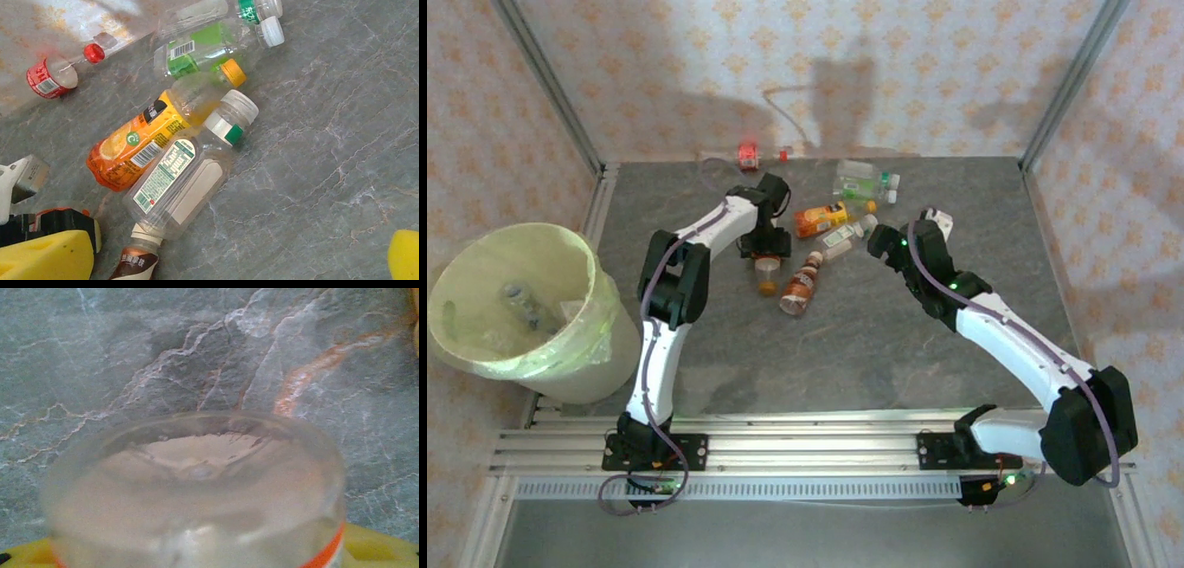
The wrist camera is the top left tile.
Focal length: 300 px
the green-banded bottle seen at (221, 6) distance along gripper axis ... 33 cm
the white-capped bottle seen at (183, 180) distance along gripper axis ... 16 cm
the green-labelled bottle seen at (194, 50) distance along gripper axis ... 28 cm
